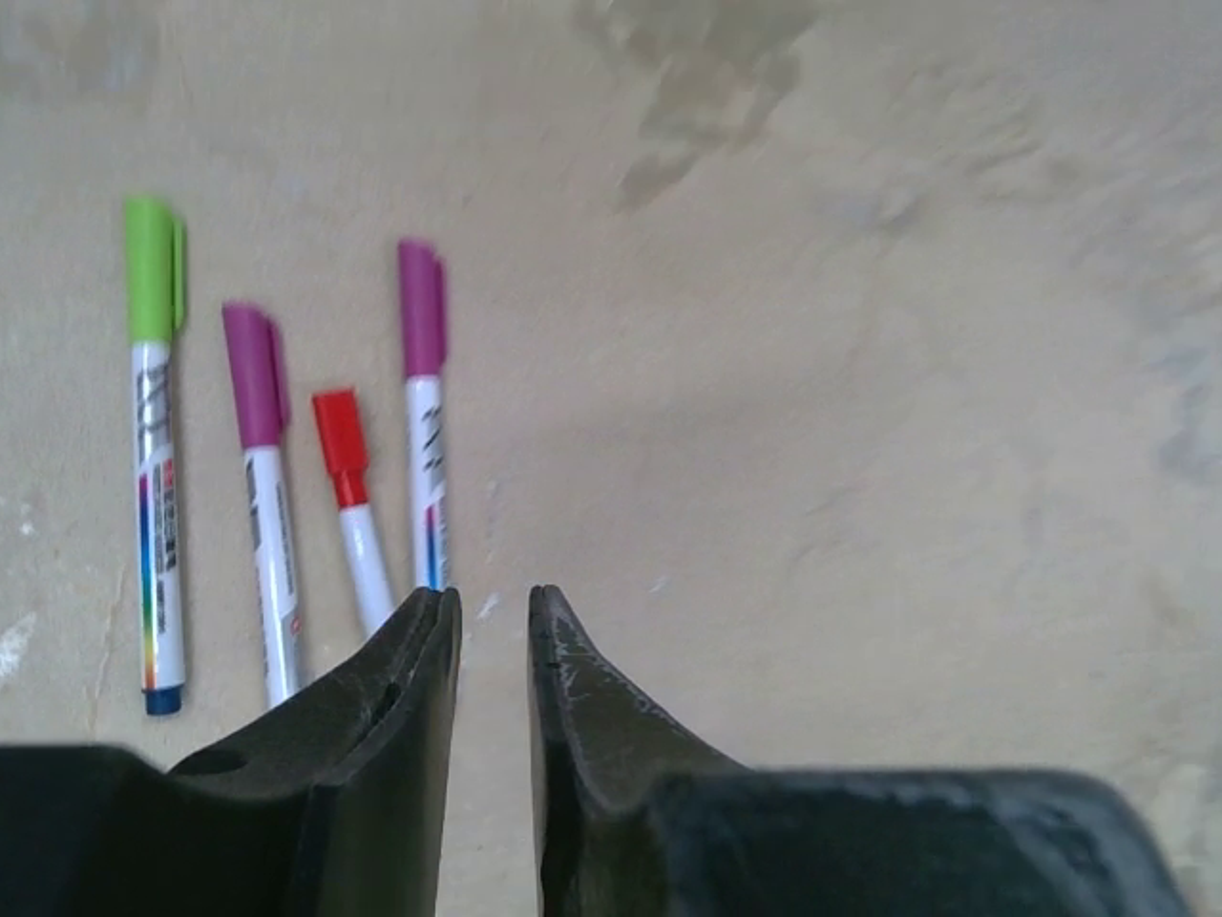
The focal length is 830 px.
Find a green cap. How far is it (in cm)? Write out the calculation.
Location: (155, 234)
Opposite edges: (153, 198), (158, 340)
Size in pixels = sqrt((158 - 153)^2 + (340 - 198)^2) = 142 px
Actual size ≈ 4.0 cm
Distance from the camera = focal length * actual size / size in pixels = 830 * 4.0 / 142 = 23.4 cm
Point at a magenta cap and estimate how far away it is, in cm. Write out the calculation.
Location: (251, 329)
Opposite edges: (247, 303), (268, 445)
Size in pixels = sqrt((268 - 247)^2 + (445 - 303)^2) = 144 px
Actual size ≈ 4.0 cm
Distance from the camera = focal length * actual size / size in pixels = 830 * 4.0 / 144 = 23.1 cm
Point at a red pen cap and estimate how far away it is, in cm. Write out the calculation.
Location: (346, 457)
Opposite edges: (332, 392), (356, 506)
Size in pixels = sqrt((356 - 332)^2 + (506 - 392)^2) = 116 px
Actual size ≈ 3.3 cm
Distance from the camera = focal length * actual size / size in pixels = 830 * 3.3 / 116 = 23.6 cm
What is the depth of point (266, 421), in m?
0.23
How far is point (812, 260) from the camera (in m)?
0.29
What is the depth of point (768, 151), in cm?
29.0
